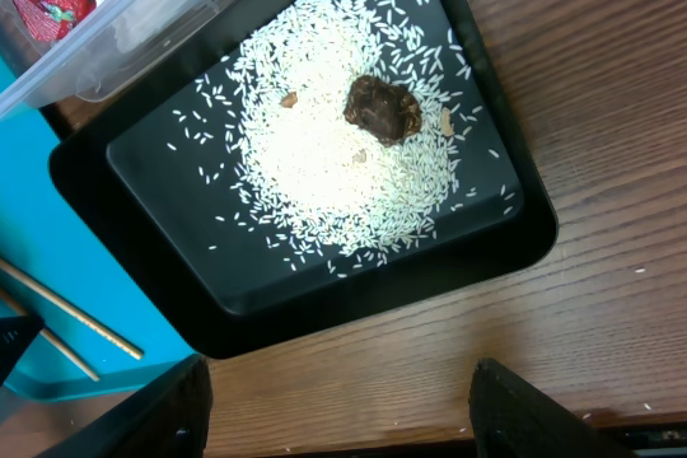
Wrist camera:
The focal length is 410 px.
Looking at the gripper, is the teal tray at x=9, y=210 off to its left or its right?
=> Left.
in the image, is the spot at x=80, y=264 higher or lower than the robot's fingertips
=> Higher.
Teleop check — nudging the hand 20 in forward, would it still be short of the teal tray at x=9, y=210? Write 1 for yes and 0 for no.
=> 0
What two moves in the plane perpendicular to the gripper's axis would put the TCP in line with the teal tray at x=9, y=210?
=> Left by 11.2 in and down by 2.4 in.
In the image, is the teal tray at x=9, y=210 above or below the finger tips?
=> Above.
